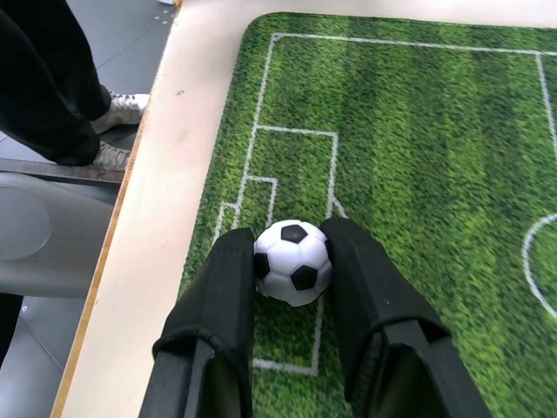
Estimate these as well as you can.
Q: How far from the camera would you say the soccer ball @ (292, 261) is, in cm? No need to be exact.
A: 8 cm.
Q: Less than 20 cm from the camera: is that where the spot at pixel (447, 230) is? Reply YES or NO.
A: YES.
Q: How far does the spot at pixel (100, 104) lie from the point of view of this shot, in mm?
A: 784 mm.
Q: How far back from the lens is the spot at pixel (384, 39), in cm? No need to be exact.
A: 13 cm.
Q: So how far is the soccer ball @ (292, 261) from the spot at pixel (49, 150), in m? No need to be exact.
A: 0.76 m.
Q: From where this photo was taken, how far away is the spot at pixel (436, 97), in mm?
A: 122 mm.
